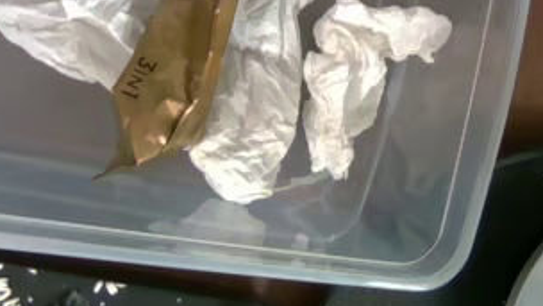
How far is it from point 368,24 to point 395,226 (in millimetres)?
93

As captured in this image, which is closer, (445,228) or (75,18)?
(445,228)

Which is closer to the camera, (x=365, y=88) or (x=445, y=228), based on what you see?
(x=445, y=228)

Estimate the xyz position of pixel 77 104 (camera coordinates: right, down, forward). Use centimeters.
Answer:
(-8.6, -2.2, 28.1)

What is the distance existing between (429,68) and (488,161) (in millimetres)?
69

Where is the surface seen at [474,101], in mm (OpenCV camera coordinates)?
(80, -20, 219)

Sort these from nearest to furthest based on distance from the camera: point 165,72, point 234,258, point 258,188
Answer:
point 234,258 < point 165,72 < point 258,188

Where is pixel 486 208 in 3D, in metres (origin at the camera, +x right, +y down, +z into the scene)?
(0.125, 0.033, 0.324)

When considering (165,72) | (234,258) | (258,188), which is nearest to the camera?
(234,258)

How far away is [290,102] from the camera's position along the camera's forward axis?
0.270 metres

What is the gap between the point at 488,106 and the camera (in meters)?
0.215

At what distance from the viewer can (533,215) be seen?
0.331m

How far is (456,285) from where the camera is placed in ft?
1.071

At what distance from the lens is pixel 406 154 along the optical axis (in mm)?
279

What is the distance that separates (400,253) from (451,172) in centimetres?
3.8

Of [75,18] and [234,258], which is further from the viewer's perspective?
[75,18]

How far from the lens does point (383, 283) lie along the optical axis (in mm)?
207

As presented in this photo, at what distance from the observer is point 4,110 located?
0.905ft

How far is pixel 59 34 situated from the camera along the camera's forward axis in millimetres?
260

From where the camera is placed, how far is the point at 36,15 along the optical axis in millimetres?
260

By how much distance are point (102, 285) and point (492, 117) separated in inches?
7.62

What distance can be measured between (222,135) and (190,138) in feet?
0.053

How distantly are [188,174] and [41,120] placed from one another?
67 millimetres
